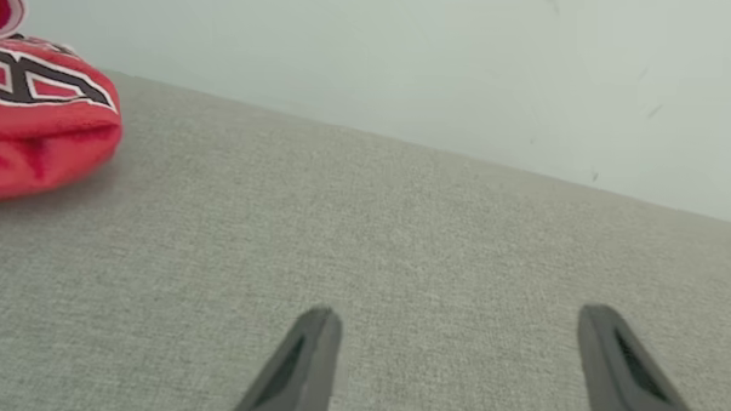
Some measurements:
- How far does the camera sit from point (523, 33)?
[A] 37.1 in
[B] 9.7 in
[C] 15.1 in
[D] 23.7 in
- D
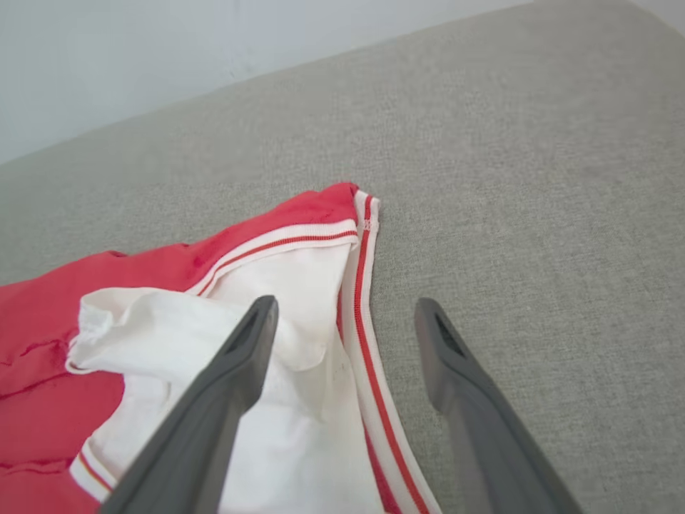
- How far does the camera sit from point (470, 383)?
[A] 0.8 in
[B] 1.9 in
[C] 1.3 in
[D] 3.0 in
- D
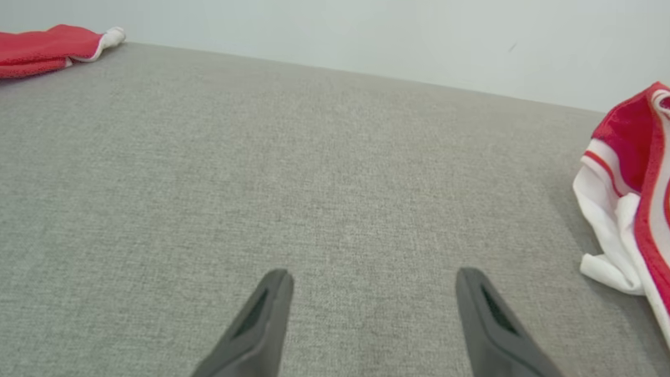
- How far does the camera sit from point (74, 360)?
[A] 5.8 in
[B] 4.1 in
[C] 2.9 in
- A
